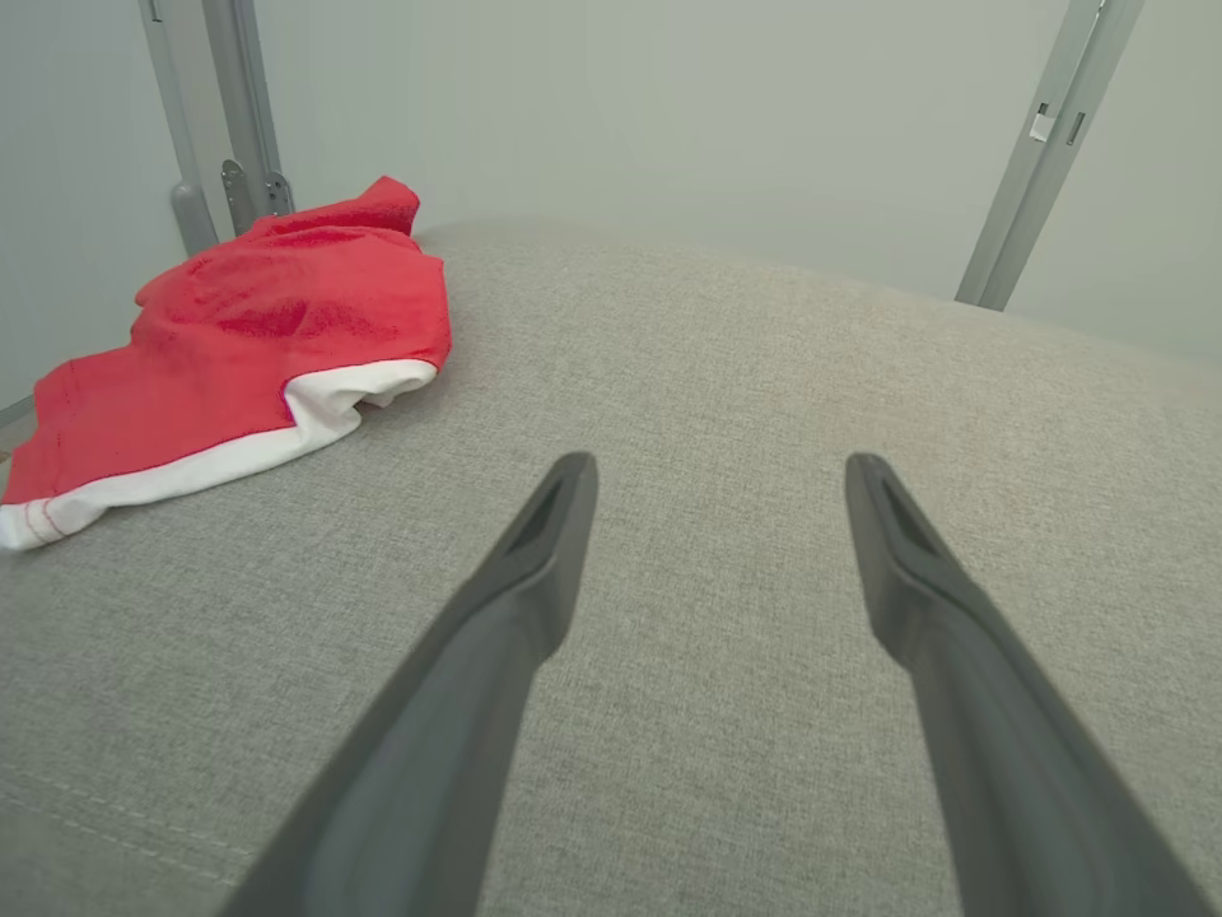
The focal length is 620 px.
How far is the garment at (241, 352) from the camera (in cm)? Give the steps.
Actual size ≈ 18.8 cm
Opposite edges: (38, 429), (442, 277)
Apparent size = √((442 - 38)² + (429 - 277)²) = 432 px
Depth = focal length × actual size / apparent size = 620 × 18.8 / 432 = 27.0 cm
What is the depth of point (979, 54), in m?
0.66
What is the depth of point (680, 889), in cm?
16.5
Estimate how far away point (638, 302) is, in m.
0.39
